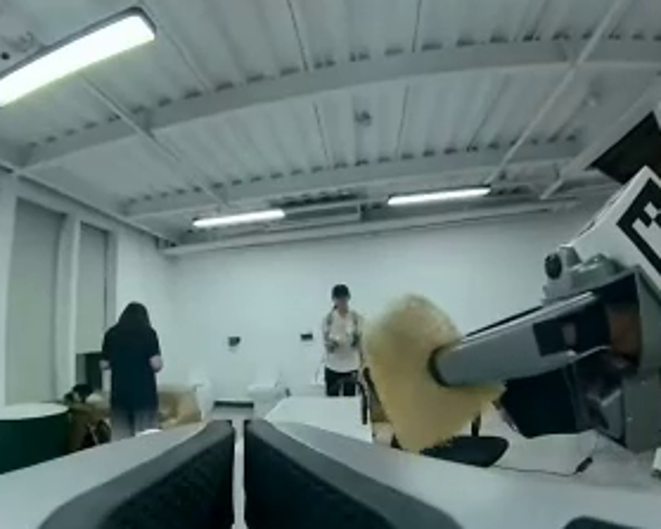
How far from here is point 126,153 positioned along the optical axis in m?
2.858

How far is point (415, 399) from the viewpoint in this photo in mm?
236

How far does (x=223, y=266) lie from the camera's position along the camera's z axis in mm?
5036

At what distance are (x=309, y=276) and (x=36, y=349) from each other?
3531 mm

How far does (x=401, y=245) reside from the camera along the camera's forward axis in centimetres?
502.1

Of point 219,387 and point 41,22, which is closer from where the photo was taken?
point 41,22

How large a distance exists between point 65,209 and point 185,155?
159.2 centimetres

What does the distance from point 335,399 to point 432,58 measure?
2746 millimetres

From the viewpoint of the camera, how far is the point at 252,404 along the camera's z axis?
16.309 feet

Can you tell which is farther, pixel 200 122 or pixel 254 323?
pixel 254 323

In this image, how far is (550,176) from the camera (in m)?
4.515

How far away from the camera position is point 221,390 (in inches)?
193.62

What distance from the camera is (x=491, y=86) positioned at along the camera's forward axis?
2.740 m

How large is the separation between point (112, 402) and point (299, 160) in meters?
2.909

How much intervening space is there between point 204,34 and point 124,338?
2120 mm

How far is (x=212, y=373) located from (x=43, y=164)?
3681 mm

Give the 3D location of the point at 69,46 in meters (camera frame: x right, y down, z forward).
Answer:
(-1.175, -1.053, 1.194)

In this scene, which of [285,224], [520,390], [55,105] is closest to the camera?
[520,390]

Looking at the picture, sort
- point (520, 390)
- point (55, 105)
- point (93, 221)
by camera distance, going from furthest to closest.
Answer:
point (93, 221) → point (55, 105) → point (520, 390)

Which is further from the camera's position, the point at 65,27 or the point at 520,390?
the point at 65,27

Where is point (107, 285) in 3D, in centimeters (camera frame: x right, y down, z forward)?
(-276.5, 30.7, 386.9)

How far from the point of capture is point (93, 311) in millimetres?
3654

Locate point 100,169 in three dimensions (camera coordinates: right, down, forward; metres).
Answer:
(-2.327, -0.987, 3.051)
